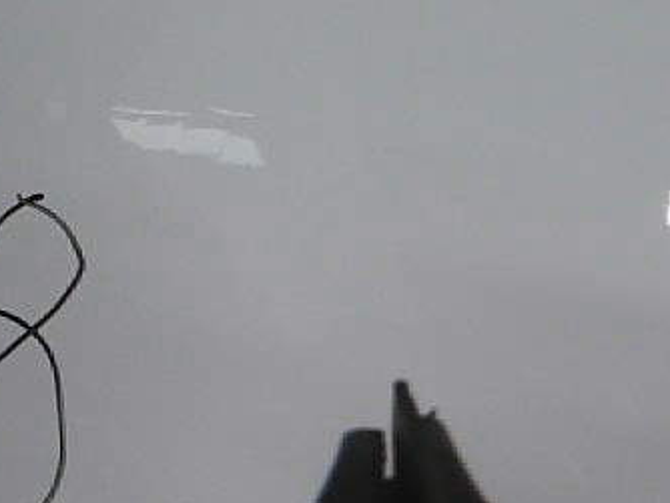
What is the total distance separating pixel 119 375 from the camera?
18.01 inches

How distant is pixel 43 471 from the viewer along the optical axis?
0.47 m

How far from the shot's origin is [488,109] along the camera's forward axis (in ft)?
1.28

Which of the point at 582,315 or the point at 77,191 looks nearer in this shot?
the point at 582,315

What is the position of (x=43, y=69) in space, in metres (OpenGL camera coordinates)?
(-0.138, 0.087, -0.476)

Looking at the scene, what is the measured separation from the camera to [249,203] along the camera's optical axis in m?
0.43

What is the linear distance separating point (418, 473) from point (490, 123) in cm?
30.6

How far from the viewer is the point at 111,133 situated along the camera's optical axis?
46.1cm

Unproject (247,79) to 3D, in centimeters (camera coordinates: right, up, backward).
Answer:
(-3.8, 7.6, -43.5)

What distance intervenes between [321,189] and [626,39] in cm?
13.8

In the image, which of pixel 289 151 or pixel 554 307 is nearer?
pixel 554 307

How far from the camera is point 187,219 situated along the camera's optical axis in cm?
44.6

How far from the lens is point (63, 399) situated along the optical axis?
1.539 feet

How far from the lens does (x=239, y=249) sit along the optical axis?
1.427ft

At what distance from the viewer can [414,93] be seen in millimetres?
404

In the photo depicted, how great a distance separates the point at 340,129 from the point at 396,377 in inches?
4.20

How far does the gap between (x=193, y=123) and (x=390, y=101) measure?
0.09 m

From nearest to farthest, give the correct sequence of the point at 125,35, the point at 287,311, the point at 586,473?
the point at 586,473 → the point at 287,311 → the point at 125,35

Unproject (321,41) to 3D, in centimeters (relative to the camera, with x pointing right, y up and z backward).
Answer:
(-0.6, 9.0, -42.1)

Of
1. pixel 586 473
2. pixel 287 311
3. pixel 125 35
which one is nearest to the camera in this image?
pixel 586 473

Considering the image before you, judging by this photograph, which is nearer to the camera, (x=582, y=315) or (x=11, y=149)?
(x=582, y=315)

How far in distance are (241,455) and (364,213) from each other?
0.387 feet

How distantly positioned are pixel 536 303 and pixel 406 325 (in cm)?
5.5
